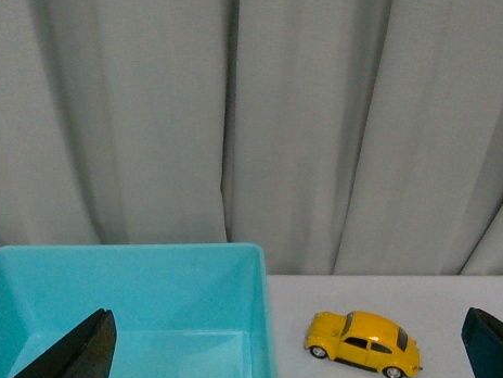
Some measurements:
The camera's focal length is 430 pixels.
The fingertips would draw even with the bin at (260, 279) after a forward move of 210 millimetres.
